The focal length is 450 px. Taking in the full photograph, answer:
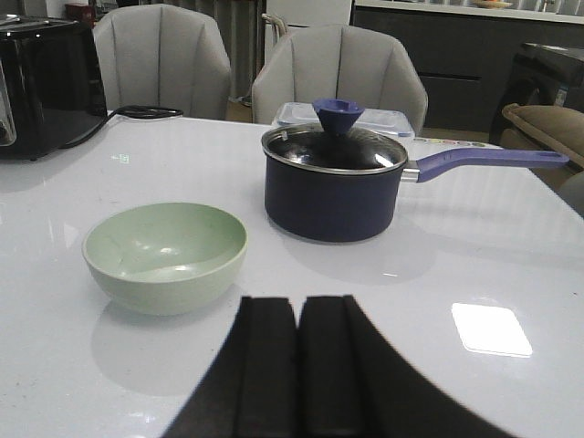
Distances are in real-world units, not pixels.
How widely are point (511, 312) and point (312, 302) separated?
372 mm

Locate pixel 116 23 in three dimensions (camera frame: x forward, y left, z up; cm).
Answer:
(145.9, 55.6, 59.6)

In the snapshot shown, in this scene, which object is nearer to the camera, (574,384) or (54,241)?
(574,384)

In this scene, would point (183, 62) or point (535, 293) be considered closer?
point (535, 293)

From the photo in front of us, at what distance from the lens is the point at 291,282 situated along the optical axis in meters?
0.434

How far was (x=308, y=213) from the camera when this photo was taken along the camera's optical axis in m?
0.486

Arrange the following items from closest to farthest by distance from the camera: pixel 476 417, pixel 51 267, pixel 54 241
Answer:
pixel 476 417 < pixel 51 267 < pixel 54 241

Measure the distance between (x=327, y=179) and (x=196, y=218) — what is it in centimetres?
13.7

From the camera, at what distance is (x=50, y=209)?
534 millimetres

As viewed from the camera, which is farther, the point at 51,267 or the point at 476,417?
the point at 51,267

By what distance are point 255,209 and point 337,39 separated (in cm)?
94.5

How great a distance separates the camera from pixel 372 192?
0.477 meters

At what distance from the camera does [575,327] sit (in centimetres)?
40.1

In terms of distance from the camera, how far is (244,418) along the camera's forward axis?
7.3 centimetres

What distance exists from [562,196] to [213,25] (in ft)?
3.896

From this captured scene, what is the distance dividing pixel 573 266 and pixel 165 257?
43.4 centimetres

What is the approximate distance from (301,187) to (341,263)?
90 millimetres

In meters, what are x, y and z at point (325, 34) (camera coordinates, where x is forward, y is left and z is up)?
(1.336, -0.107, 0.515)

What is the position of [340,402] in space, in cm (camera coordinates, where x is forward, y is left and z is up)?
(7.8, -0.9, -3.3)

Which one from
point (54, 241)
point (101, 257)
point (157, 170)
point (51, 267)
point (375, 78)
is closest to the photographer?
point (101, 257)

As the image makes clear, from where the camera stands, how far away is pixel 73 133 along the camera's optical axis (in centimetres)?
71.7

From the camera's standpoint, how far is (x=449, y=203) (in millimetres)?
621

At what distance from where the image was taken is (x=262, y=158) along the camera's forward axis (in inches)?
28.81
